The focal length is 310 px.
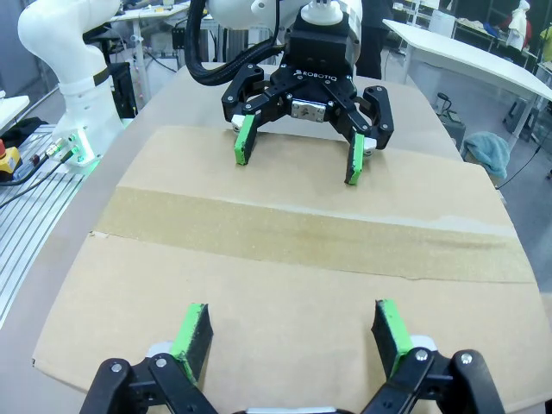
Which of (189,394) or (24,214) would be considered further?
(24,214)

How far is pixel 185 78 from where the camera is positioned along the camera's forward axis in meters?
0.642

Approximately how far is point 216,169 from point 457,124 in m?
1.810

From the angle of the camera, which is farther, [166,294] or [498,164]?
[498,164]

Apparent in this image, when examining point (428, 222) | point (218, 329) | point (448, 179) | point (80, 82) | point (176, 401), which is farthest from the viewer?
point (80, 82)

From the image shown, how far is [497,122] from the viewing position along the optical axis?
2.751 metres

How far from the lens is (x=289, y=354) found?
14.7 cm

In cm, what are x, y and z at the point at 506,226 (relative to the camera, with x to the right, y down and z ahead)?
(19.5, 1.1, 22.0)

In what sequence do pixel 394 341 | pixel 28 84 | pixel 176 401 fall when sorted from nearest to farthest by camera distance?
pixel 176 401
pixel 394 341
pixel 28 84

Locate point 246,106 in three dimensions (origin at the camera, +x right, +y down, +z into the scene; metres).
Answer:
(-0.032, -0.101, 0.282)

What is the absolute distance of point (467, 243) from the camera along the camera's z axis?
0.671ft

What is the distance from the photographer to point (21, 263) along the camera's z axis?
0.421 m

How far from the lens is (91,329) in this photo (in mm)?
143

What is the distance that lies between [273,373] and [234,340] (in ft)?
0.089

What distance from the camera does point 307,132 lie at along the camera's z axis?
1.615 feet

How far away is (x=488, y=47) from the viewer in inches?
173.11

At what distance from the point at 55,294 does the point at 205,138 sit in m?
0.228

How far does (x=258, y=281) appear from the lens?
17.7 centimetres

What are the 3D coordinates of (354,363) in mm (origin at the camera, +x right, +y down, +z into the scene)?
(37, 76, 144)

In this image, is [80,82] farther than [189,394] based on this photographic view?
Yes

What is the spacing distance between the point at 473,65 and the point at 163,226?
4.959 feet

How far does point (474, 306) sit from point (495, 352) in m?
0.034

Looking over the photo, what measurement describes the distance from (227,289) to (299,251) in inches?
2.04
